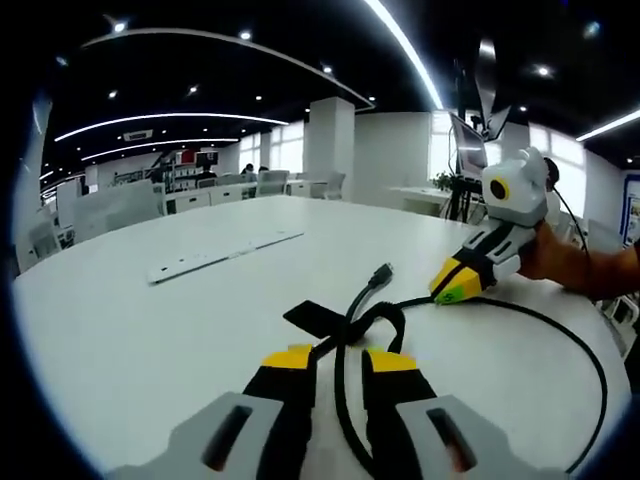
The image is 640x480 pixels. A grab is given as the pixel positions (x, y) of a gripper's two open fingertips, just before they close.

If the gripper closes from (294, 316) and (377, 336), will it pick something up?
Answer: No

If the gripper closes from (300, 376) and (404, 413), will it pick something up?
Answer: No

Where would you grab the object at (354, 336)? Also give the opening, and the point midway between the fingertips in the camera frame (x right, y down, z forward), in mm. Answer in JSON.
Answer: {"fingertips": [[329, 324], [418, 345]], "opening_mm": 67, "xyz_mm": [27, 63, 139]}

